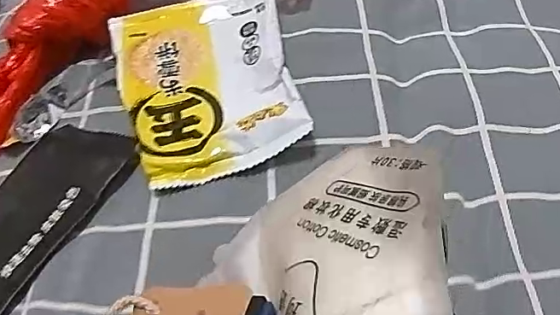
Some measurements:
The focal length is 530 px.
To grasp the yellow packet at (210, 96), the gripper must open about 7.5 cm.
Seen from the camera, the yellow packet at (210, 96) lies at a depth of 23.6 cm.
